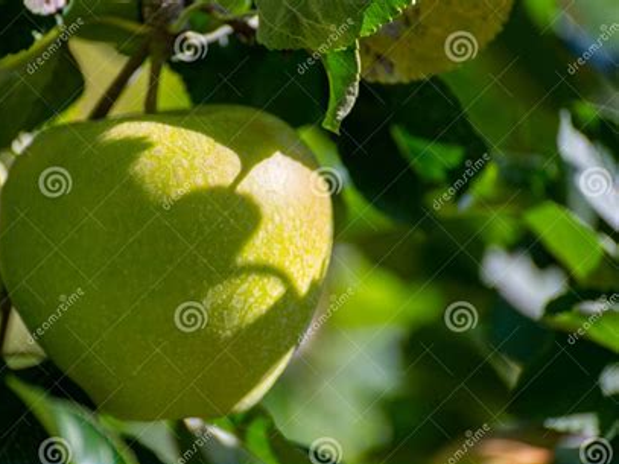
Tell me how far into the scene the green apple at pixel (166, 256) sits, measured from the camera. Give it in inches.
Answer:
About 18.2in
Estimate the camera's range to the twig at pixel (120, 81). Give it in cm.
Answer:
About 50.5cm
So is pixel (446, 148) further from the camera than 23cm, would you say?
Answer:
Yes
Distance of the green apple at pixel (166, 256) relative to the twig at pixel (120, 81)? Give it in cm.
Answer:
About 6.1cm
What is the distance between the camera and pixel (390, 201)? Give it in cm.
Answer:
About 55.4cm
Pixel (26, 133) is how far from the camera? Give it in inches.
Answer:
About 20.0in
